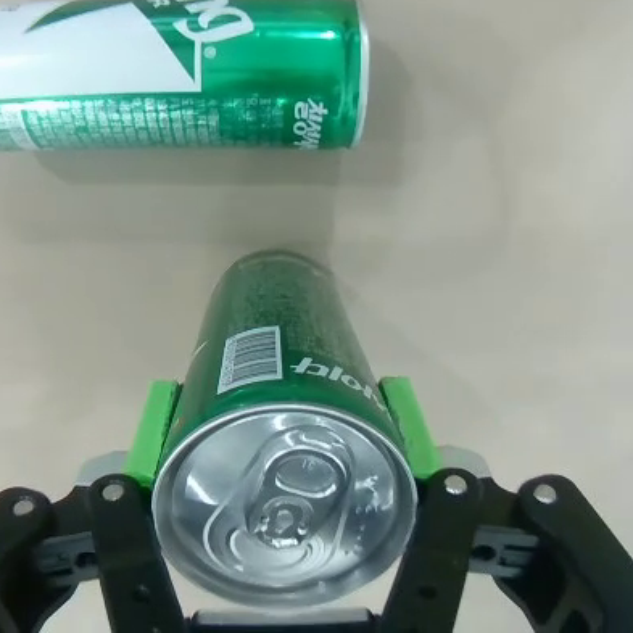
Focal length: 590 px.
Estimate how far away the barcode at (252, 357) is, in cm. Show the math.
Actual size ≈ 1.3 cm
Edges: (221, 365), (280, 350)
Size in pixels = sqrt((280 - 221)^2 + (365 - 350)^2) = 61 px
Distance from the camera = focal length * actual size / size in pixels = 590 * 1.3 / 61 = 12.6 cm
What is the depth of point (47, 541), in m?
0.091
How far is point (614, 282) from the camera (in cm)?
22.3
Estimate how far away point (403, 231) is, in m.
0.221
